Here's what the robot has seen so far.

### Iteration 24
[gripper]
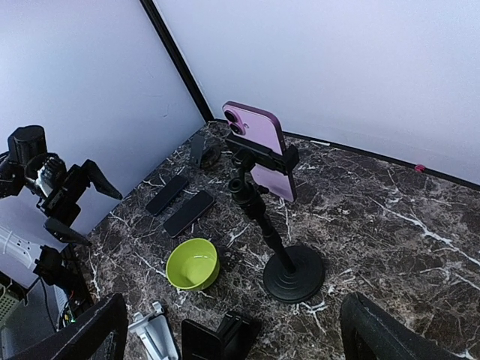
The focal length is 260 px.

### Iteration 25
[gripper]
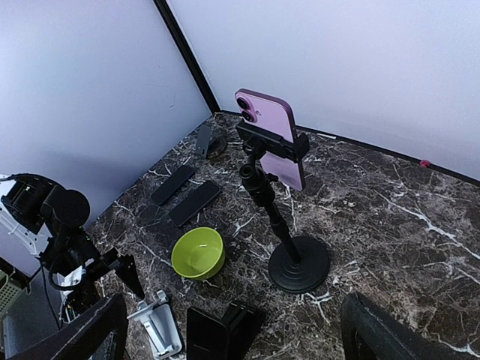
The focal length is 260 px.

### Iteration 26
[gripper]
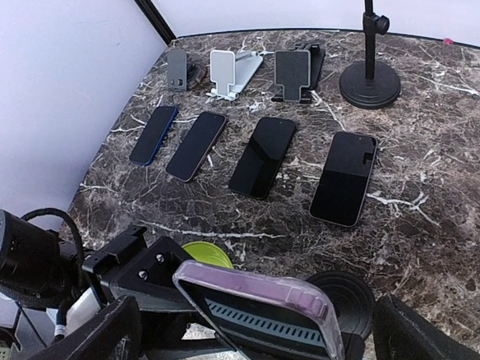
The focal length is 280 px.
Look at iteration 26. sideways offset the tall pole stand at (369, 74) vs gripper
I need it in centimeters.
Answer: right: 19 centimetres
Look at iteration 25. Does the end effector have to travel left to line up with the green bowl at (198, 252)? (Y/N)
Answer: Y
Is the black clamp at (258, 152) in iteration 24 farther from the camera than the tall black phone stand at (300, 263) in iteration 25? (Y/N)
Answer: N
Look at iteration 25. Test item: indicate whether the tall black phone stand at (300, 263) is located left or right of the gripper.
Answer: right
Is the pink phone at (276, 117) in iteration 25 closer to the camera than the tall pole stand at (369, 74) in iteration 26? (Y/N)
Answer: Y
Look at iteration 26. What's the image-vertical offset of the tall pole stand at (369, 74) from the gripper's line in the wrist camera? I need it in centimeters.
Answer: up: 5 centimetres
